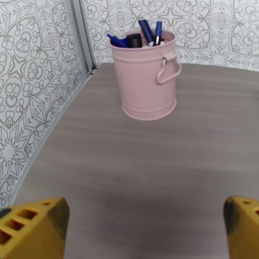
planar fingertip move to the pink bucket at pixel (147, 85): right: 1cm; up: 2cm
remaining stroke from fingertips to the pink bucket at pixel (147, 85): 17cm
